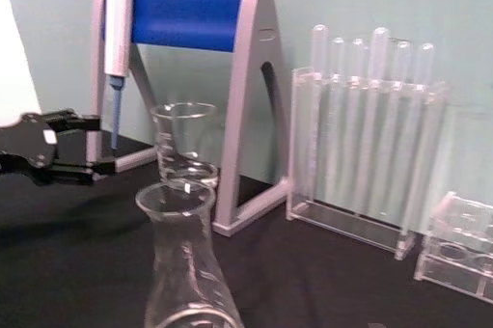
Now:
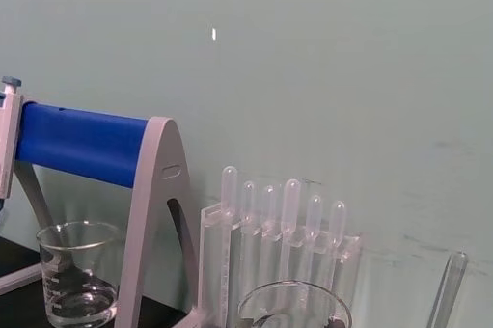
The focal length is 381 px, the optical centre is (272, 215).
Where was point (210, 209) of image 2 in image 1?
[301, 71]
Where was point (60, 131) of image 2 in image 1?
[167, 9]
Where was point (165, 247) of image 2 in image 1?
[257, 125]
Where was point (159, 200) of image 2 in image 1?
[256, 61]
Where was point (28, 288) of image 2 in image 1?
[144, 166]
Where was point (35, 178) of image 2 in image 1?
[143, 69]
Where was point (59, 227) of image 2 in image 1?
[167, 107]
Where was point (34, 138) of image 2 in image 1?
[145, 19]
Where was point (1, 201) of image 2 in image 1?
[122, 79]
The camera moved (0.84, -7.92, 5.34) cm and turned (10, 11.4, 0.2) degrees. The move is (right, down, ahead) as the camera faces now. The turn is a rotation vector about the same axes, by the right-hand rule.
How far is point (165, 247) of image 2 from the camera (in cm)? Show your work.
In image 1: (257, 125)
Lens distortion: small
With the camera's turn undone = (257, 125) rotated by (-10, -11.4, -0.2) degrees = (180, 192)
Disparity in y = 192 - 247 = -55 px
Pixels from centre = 192 - 215 = -23 px
Depth = (focal length × move down - pixels from centre × move ahead) / disparity = (381 × (-7.92) - (-23) × 5.34) / (-55) = (-3017.52 - (-122.82)) / (-55) = -2894.7 / (-55) = 52.6 cm
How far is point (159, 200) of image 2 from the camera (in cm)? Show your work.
In image 1: (256, 61)
Lens distortion: small
With the camera's turn undone = (256, 61) rotated by (-10, -11.4, -0.2) degrees = (181, 131)
Disparity in y = 131 - 200 = -69 px
Pixels from centre = 131 - 215 = -84 px
Depth = (focal length × move down - pixels from centre × move ahead) / disparity = (381 × (-7.92) - (-84) × 5.34) / (-69) = (-3017.52 - (-448.56)) / (-69) = -2568.96 / (-69) = 37.2 cm
